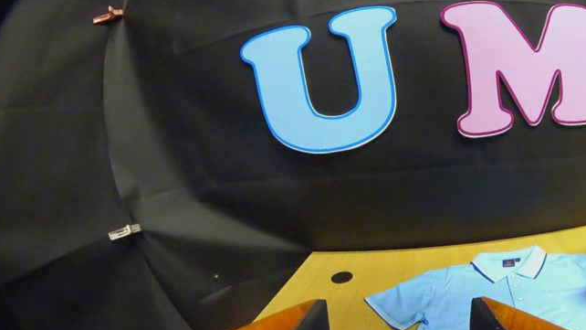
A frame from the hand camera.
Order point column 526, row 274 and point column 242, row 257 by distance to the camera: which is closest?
point column 526, row 274

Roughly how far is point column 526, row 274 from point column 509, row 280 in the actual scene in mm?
38 mm

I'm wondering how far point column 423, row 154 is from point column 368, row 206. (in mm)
191 mm

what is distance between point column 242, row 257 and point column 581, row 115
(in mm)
970 mm

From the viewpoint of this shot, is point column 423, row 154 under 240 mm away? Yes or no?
no

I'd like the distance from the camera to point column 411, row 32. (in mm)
485 mm

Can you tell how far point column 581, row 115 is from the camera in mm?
369 mm

